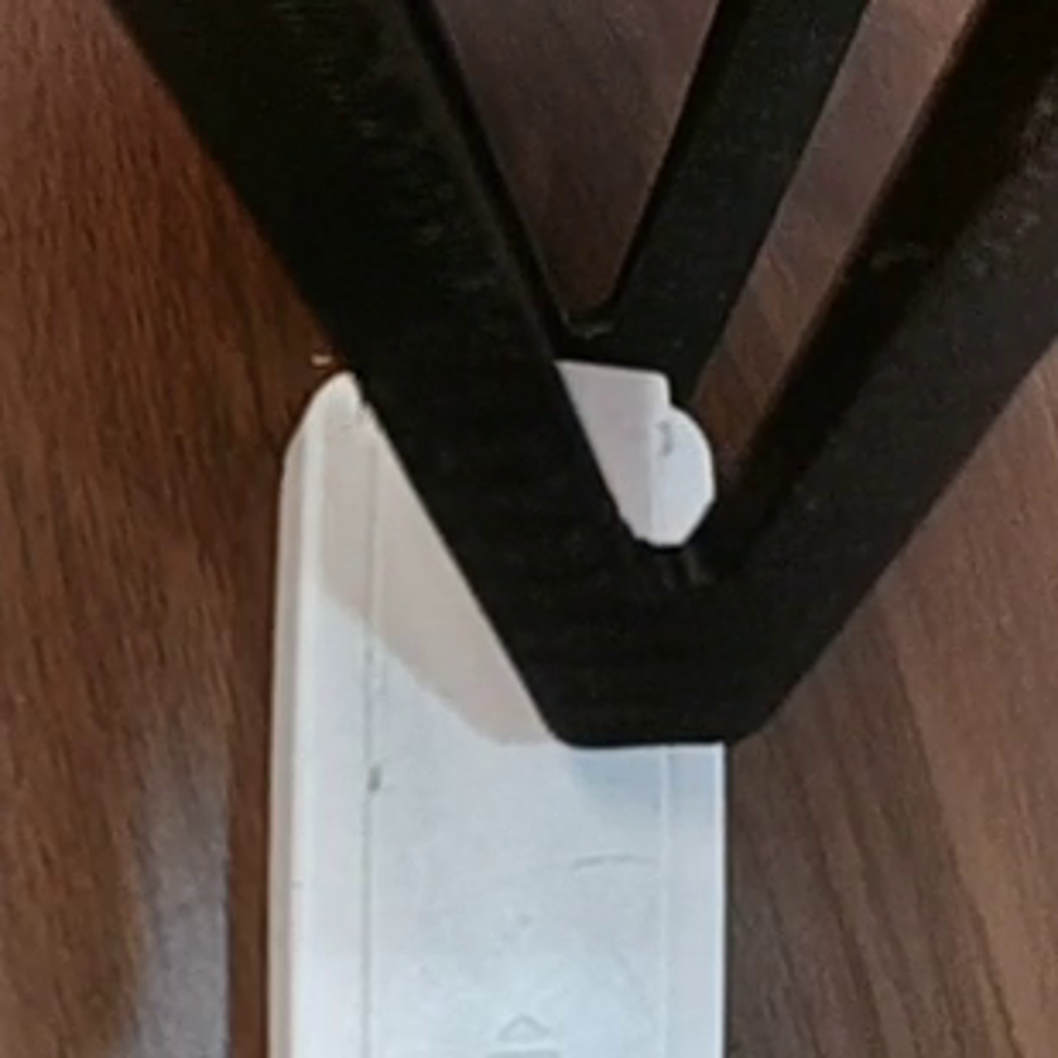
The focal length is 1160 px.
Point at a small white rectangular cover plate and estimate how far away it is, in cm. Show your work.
Location: (498, 898)
Opposite edges: (272, 941), (720, 941)
Apparent size = 720 - 272 = 448 px
Real size ≈ 3.5 cm
Depth = focal length × real size / apparent size = 1160 × 3.5 / 448 = 9.1 cm
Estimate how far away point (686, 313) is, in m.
0.10
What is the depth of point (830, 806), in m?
0.12
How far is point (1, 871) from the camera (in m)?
0.10
